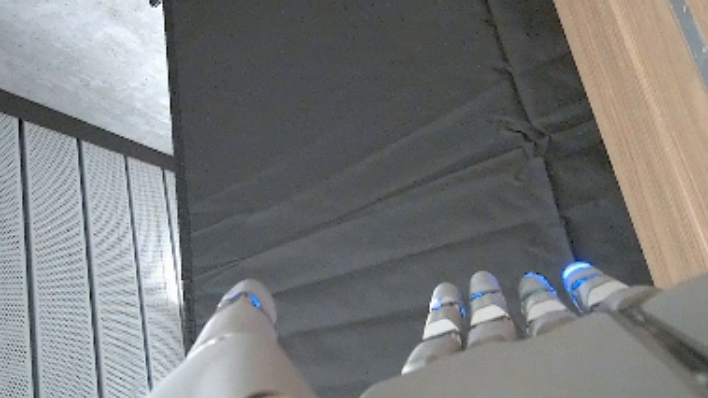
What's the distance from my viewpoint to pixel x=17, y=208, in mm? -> 1373 mm
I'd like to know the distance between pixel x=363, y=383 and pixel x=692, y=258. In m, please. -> 0.517 m
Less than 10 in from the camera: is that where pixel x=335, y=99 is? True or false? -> False
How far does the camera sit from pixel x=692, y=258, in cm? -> 34.6 cm
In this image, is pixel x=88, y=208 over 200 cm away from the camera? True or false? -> False
